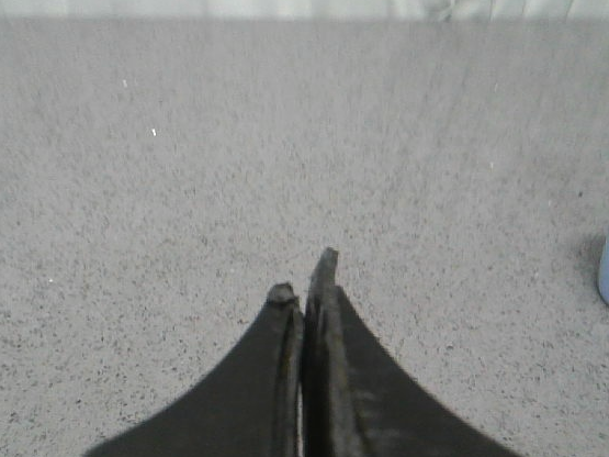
What is the true 3D distance from point [42, 11] to point [247, 197]? Answer: 46.5 centimeters.
How far does the camera sit from point [42, 11]? Answer: 70.4 centimeters.
Ranking point [267, 129] and point [582, 264] by distance from the camera, which comes out farther? Answer: Point [267, 129].
